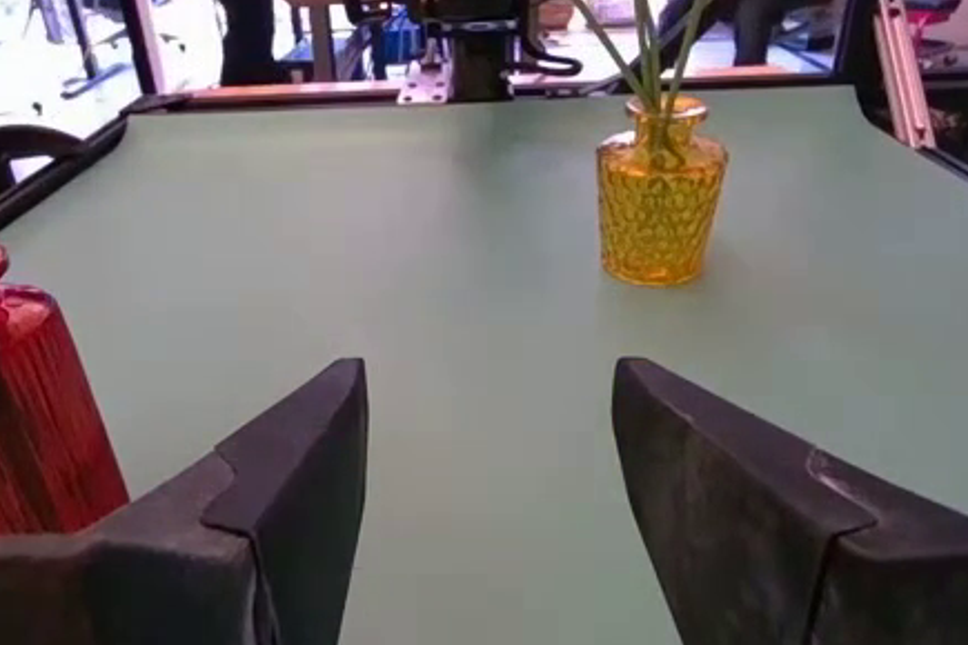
**Along the line the hand is pointing, how far ahead of the fingertips does the yellow vase at (x=662, y=196) lie?**
approx. 28.8 cm

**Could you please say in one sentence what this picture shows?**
A robot gripper's two dark fingers reach over a pale green tabletop, with an amber glass vase holding green stems and a red object at the left edge.

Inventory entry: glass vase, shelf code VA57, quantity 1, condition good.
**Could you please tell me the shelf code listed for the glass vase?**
The shelf code listed for the glass vase is VA57.

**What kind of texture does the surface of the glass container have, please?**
A dimpled, honeycomb-like texture

**Camera view: the yellow vase at (x=662, y=196) left or right of the gripper?**
right

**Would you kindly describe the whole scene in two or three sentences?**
The view looks across a pale green table from between two dark gripper fingers. A yellow-amber glass vase with green stems stands towards the far right, and a red, streaked object is partly visible on the left. Beyond the table's dark edge are some mounted equipment and a bright, cluttered room.

